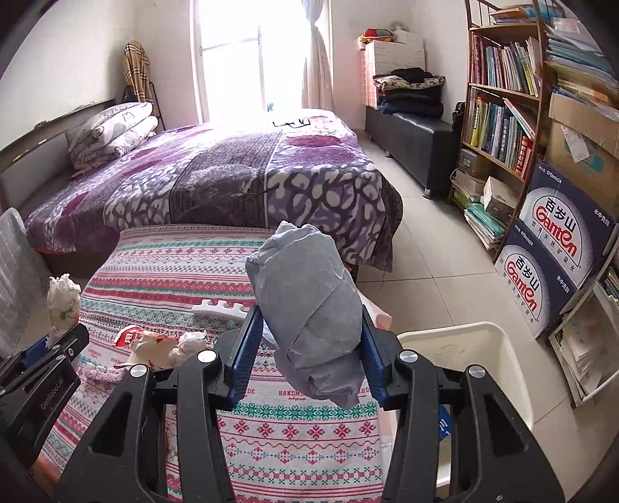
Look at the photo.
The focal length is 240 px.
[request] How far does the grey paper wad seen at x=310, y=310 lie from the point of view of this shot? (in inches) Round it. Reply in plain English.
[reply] That's 4 in.
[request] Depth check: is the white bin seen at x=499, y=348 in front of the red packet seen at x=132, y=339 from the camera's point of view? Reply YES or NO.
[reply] NO
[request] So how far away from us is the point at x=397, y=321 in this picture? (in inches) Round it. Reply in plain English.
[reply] I'd estimate 24 in.
